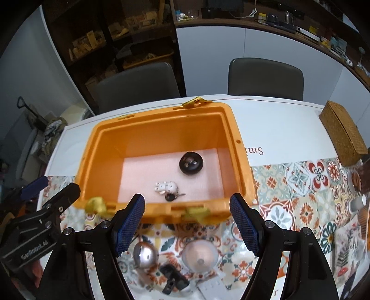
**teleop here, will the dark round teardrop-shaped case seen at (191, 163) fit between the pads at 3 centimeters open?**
no

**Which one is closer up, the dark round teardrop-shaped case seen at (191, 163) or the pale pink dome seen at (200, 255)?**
pale pink dome

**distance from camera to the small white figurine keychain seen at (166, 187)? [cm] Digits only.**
29.4

